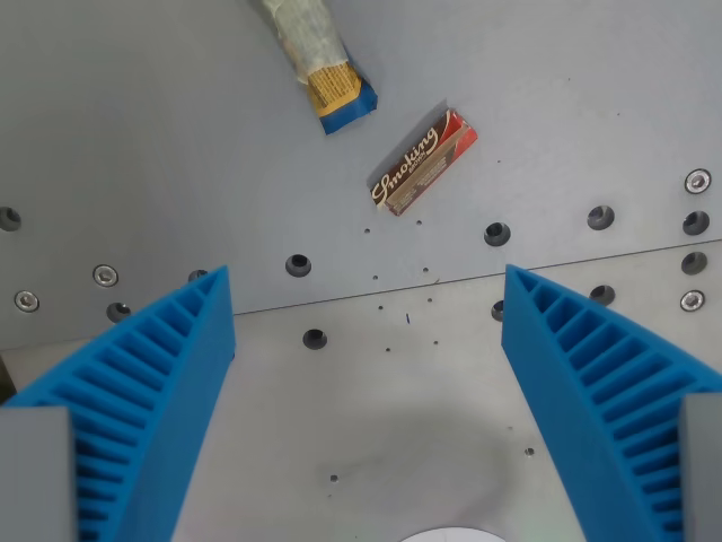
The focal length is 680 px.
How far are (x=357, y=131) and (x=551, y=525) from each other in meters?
0.379

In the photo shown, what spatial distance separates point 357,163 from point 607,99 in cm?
16.4

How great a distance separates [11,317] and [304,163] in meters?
0.244

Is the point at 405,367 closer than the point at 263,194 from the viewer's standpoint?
No

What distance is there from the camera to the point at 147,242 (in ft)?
1.553

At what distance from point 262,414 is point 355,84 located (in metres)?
0.269

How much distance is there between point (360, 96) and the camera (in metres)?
0.407

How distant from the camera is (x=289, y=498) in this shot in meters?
0.574

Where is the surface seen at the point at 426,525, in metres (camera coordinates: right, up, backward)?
(0.053, -0.212, -0.588)

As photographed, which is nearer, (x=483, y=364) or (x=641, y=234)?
(x=641, y=234)

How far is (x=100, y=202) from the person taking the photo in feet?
1.510

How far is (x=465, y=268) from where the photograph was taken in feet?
1.593

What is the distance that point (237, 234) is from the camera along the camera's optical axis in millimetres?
471

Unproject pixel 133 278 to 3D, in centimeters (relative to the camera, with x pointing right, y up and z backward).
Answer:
(-16.4, 0.0, -48.5)

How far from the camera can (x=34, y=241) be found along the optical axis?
1.547ft

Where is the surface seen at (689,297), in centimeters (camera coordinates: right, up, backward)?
(23.5, -1.4, -49.8)

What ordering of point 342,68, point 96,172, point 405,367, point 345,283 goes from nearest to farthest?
point 342,68 < point 96,172 < point 345,283 < point 405,367

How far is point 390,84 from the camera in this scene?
0.429 m

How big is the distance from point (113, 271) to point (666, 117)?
38.4 cm

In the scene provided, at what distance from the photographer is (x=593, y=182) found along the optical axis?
45.9 centimetres

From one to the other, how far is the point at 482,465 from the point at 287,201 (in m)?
0.273

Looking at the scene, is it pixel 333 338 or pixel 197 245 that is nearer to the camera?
pixel 197 245

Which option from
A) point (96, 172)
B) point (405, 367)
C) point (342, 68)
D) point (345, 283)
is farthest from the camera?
point (405, 367)
